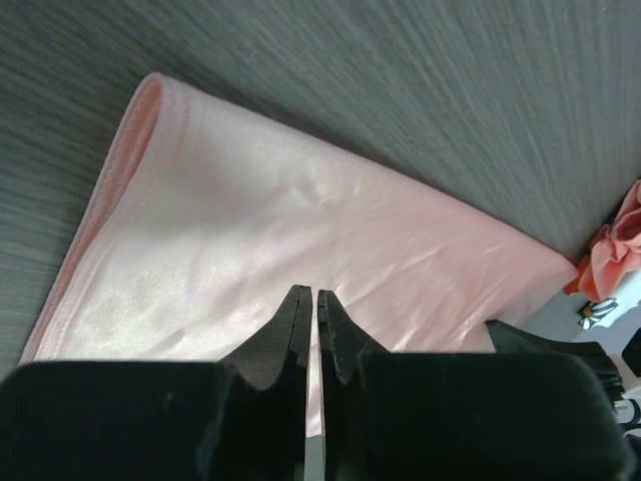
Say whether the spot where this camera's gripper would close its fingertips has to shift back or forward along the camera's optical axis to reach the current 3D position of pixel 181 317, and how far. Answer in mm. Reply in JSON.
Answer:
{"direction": "forward", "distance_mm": 24}

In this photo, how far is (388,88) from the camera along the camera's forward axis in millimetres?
154

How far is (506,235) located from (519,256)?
0.05 meters

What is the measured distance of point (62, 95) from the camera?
0.10 meters

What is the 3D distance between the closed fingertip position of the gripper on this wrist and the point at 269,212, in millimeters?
38

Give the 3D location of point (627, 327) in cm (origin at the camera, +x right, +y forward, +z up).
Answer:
(65.2, 82.8, -18.0)

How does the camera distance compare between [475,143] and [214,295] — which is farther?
[475,143]

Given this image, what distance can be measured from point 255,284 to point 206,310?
0.03 meters

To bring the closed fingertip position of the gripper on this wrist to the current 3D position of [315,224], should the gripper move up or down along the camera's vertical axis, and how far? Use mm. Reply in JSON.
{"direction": "up", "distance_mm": 26}

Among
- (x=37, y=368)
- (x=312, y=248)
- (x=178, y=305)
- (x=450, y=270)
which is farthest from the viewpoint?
(x=450, y=270)

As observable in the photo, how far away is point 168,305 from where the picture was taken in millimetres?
165

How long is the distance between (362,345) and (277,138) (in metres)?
0.09

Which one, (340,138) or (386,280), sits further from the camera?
(386,280)

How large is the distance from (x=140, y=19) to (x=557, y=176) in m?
0.29

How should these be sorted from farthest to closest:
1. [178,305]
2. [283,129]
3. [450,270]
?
[450,270], [178,305], [283,129]

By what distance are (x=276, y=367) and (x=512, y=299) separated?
39.9 centimetres

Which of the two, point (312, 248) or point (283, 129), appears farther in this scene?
point (312, 248)

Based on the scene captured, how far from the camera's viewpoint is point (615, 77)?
0.24 metres

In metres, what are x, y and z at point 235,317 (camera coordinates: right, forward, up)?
(-0.042, 0.191, -0.036)

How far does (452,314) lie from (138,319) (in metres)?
0.27

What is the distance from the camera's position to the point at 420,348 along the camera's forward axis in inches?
13.71

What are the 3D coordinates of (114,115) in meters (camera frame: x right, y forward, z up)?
(-0.058, 0.110, 0.036)

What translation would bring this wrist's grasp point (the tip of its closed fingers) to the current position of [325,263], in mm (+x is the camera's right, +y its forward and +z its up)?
(5, 55, 8)

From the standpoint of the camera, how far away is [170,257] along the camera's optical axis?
15.2cm

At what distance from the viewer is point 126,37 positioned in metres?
0.10

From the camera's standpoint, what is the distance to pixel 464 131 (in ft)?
0.64

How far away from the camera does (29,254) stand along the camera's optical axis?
0.12 metres
